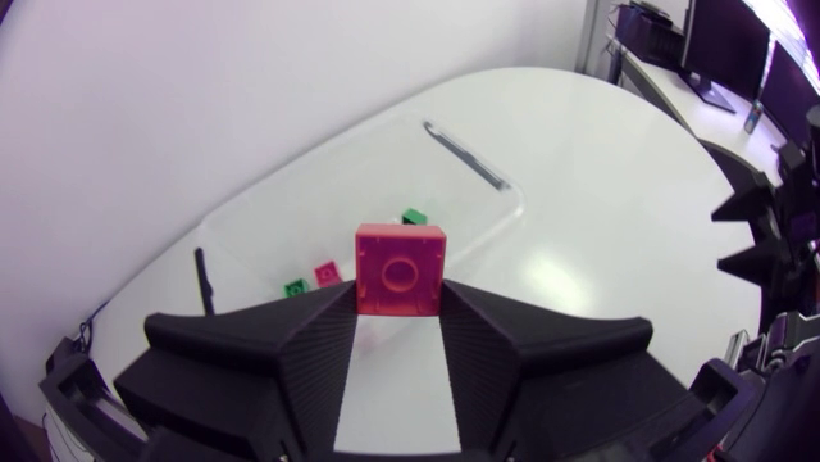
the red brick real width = 1.2 inches
